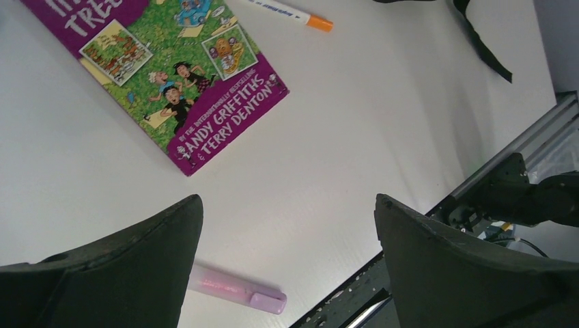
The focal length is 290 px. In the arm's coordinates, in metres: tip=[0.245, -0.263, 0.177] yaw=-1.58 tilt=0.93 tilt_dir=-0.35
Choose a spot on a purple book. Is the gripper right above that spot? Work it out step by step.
Purple book: at (171, 75)
Where the gripper would land: (222, 178)
Error right in the image ≈ -0.050 m
Error up in the image ≈ 0.094 m
Image right, in the arm's axes = (cos(yaw), sin(yaw)) = (cos(-1.58), sin(-1.58)) = (-0.009, -1.000)
Image up, in the arm's axes = (-sin(yaw), cos(yaw)) = (1.000, -0.009)
Move = error right × image right + error up × image up = -0.050 × (-0.009, -1.000) + 0.094 × (1.000, -0.009) = (0.094, 0.049) m
New position = tip + move = (0.245, -0.263) + (0.094, 0.049) = (0.339, -0.214) m
Distance to move = √(0.094² + 0.049²) = 0.106 m
Lined up (within 0.02 m)? 0.106 ≥ 0.02, so no
